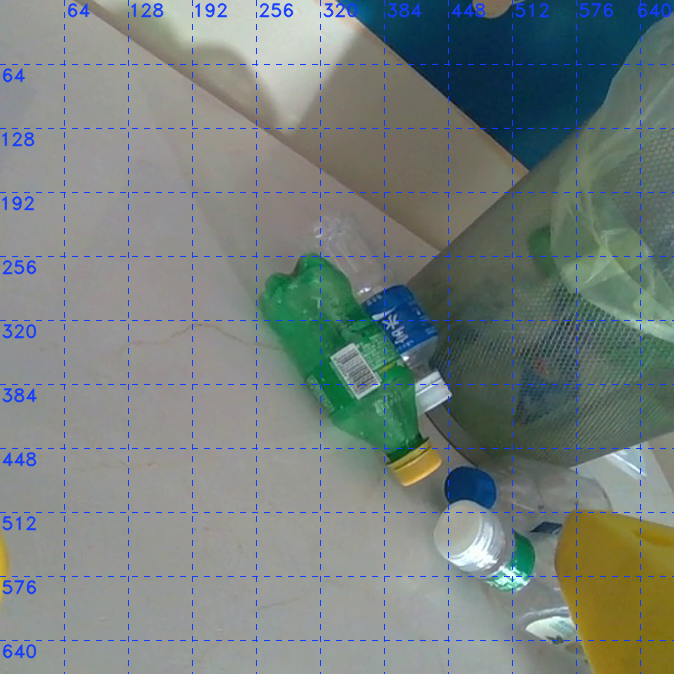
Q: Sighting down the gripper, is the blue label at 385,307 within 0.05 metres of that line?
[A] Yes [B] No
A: B
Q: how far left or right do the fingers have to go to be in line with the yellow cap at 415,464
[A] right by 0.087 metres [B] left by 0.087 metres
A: A
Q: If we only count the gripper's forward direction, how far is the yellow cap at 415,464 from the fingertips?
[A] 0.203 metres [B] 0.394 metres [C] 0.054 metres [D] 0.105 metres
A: A
